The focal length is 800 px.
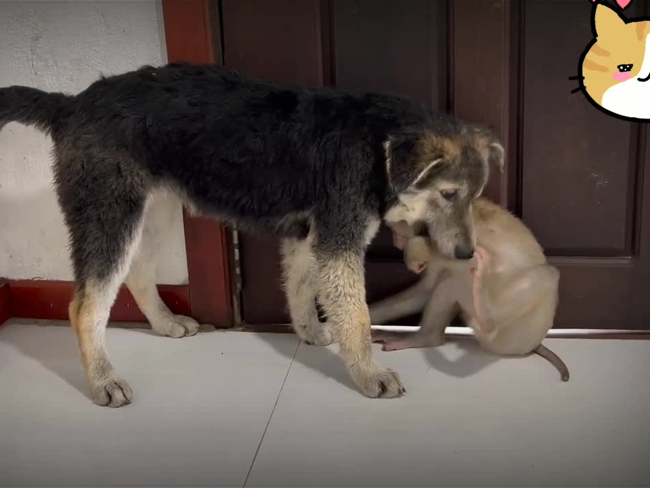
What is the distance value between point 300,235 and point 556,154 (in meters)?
0.98

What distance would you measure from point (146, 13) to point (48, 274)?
1.16 meters

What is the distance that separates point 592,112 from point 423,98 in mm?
593

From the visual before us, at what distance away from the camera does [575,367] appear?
2890 millimetres

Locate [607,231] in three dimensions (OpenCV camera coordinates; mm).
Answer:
(1044, -46, 3033)

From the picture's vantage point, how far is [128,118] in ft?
8.47

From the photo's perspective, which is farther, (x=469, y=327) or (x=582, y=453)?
(x=469, y=327)

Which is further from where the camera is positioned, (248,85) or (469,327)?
(469,327)

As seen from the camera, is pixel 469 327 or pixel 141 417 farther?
pixel 469 327

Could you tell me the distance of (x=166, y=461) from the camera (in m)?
2.37

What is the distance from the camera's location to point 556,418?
2.56 metres

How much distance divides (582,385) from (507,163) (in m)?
0.83

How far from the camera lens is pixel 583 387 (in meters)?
2.75

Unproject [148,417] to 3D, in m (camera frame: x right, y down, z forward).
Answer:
(-0.58, 0.57, 2.61)

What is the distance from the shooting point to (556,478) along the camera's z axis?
2.27 m

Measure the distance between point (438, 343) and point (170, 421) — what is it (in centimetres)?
106

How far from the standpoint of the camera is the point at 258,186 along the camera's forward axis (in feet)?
8.62

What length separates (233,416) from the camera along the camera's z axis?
261cm

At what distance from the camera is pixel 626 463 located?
2333 millimetres

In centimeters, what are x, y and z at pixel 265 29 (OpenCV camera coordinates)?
(-21, -77, 288)

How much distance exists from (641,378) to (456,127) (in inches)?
42.6
